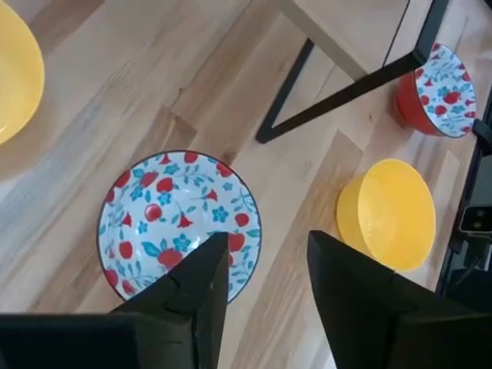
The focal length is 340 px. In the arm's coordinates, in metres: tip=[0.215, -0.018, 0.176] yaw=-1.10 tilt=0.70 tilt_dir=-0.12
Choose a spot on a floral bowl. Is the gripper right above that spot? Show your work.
Floral bowl: pixel (179, 230)
Going straight down, the gripper lands at: (159, 259)
Offset right in the picture ≈ 0.015 m
Offset up in the picture ≈ 0.024 m
Picture right, in the arm's axes = (cos(yaw), sin(yaw)) = (cos(-1.10), sin(-1.10)) = (0.454, -0.891)
Picture up, in the arm's axes = (-sin(yaw), cos(yaw)) = (0.891, 0.454)
Move = offset right × picture right + offset up × picture up = 0.015 × (0.454, -0.891) + 0.024 × (0.891, 0.454) = (0.028, -0.002) m
Goal = tip + move = (0.215, -0.018) + (0.028, -0.002) = (0.243, -0.020) m
Length of the move = √(0.028² + (-0.002)²) = 0.028 m
Lined up (within 0.02 m)? 0.028 ≥ 0.02, so no
